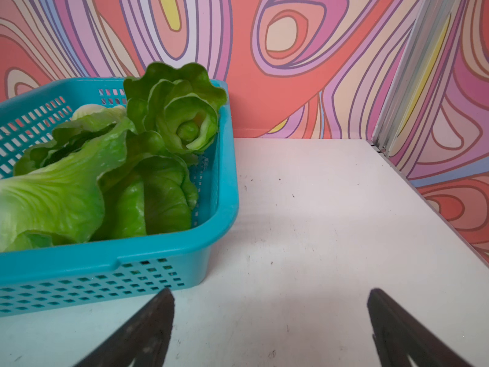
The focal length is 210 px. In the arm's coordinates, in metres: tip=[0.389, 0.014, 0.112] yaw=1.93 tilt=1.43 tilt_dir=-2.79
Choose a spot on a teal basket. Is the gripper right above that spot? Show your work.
Teal basket: at (57, 277)
Where the gripper would land: below the picture
Gap right in the picture: about -0.103 m
Gap up in the picture: about 0.007 m
Picture right, in the arm's axes = (cos(yaw), sin(yaw)) = (cos(1.93), sin(1.93)) = (-0.352, 0.936)
Picture up, in the arm's axes = (-sin(yaw), cos(yaw)) = (-0.936, -0.352)
Move = gap right * picture right + gap up * picture up = -0.103 * (-0.352, 0.936) + 0.007 * (-0.936, -0.352) = (0.030, -0.099) m
Target = tip + move = (0.389, 0.014) + (0.030, -0.099) = (0.419, -0.085) m
Length of the move = sqrt(0.030^2 + (-0.099)^2) = 0.103 m
Lined up (within 0.02 m)? 0.103 >= 0.02, so no
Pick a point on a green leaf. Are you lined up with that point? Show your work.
Green leaf: at (51, 200)
Where the gripper would land: below the picture
Gap right in the picture: about -0.154 m
Gap up in the picture: about 0.060 m
Picture right, in the arm's axes = (cos(yaw), sin(yaw)) = (cos(1.93), sin(1.93)) = (-0.352, 0.936)
Picture up, in the arm's axes = (-sin(yaw), cos(yaw)) = (-0.936, -0.352)
Move = gap right * picture right + gap up * picture up = -0.154 * (-0.352, 0.936) + 0.060 * (-0.936, -0.352) = (-0.002, -0.165) m
Target = tip + move = (0.389, 0.014) + (-0.002, -0.165) = (0.387, -0.151) m
Length of the move = sqrt((-0.002)^2 + (-0.165)^2) = 0.165 m
Lined up (within 0.02 m)? 0.165 >= 0.02, so no
